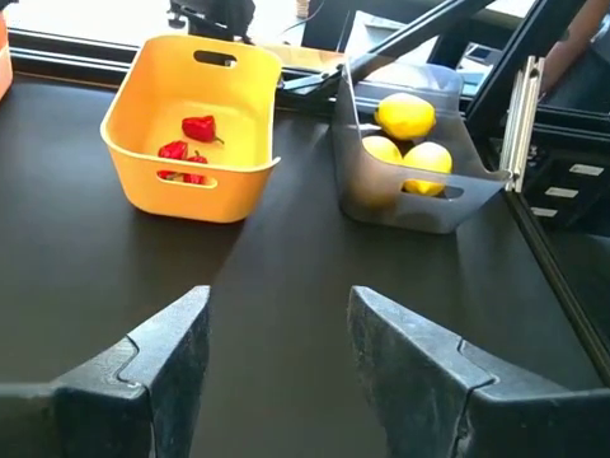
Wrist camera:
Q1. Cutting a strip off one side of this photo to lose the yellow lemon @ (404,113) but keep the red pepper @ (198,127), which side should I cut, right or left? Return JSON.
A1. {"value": "right"}

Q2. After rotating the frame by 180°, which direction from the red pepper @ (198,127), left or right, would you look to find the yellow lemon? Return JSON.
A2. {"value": "left"}

